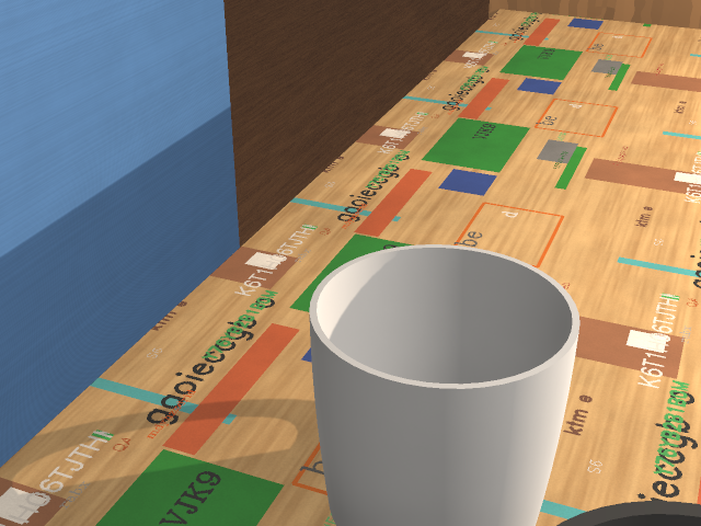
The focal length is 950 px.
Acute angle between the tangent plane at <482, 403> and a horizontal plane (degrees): 89 degrees
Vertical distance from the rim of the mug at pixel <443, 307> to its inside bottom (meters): 0.080 metres
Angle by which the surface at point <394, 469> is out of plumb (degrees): 3 degrees
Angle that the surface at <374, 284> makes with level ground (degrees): 89 degrees
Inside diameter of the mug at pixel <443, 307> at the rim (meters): 0.087 metres
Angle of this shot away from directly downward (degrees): 61 degrees
